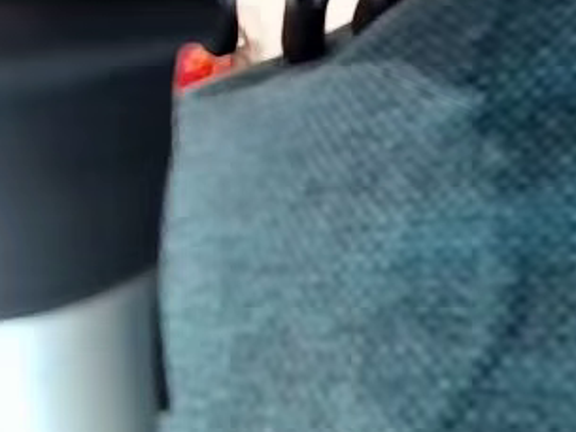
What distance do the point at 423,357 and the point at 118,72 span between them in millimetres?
53

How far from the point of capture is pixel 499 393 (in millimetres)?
73

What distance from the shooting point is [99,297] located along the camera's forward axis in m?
0.072

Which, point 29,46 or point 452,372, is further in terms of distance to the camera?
point 452,372

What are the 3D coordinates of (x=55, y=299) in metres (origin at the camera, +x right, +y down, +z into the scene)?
(-0.030, 0.011, 0.070)

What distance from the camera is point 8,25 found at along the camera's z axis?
0.052m

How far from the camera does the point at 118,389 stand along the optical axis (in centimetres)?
7.7

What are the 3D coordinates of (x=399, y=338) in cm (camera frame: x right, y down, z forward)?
(1.5, 1.7, 8.3)

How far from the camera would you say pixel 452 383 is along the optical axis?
7.5 cm

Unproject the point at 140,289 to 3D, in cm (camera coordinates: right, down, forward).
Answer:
(-2.0, 1.0, 7.6)

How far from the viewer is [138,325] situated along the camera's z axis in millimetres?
78

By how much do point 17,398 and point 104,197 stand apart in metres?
0.030

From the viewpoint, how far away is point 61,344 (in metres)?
0.072

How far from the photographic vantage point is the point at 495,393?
73mm

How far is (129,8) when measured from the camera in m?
0.058

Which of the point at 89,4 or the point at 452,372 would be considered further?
the point at 452,372

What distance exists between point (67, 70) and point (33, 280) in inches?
1.09
